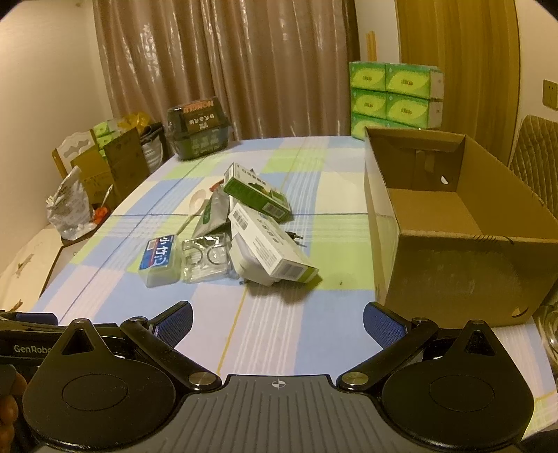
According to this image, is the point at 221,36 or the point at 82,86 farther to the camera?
the point at 82,86

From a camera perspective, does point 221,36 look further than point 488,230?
Yes

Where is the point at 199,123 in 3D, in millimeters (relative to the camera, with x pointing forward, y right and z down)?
(689, -227, -347)

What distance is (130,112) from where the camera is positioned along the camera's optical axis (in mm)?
1582

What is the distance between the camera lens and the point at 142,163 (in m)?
1.38

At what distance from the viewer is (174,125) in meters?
0.67

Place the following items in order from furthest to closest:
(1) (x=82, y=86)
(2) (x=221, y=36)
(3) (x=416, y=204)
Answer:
1. (1) (x=82, y=86)
2. (2) (x=221, y=36)
3. (3) (x=416, y=204)

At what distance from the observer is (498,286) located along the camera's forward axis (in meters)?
0.18

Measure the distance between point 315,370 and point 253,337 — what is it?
77 millimetres

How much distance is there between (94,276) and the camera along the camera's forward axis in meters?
0.38

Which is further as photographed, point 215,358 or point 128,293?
point 128,293

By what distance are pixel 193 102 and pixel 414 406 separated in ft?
2.66

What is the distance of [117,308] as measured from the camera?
318 millimetres

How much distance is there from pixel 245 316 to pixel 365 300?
141mm

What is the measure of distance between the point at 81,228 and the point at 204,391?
1241 millimetres

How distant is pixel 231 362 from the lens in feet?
0.81

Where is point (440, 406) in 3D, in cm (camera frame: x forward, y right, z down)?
(3.9, 3.5, 3.5)

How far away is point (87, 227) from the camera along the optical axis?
963 millimetres

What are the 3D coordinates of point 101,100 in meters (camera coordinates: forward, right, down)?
(1.496, -1.381, -1.113)

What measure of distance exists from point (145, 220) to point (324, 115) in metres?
1.34

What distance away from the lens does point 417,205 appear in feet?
1.41

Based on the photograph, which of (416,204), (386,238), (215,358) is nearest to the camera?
(386,238)

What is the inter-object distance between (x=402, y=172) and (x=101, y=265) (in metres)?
0.60
